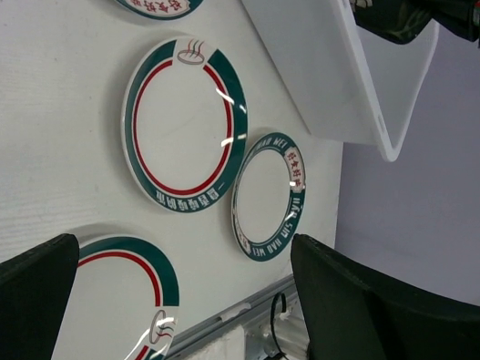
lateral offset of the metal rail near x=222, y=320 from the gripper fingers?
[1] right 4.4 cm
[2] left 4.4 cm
1
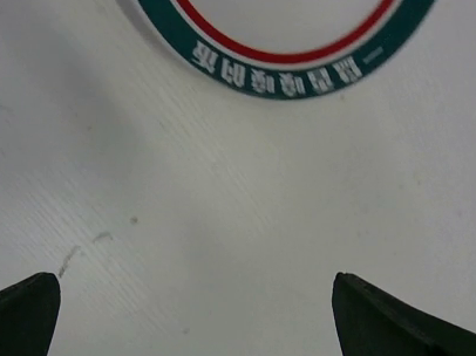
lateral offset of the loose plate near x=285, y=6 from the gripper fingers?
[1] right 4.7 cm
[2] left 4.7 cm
1
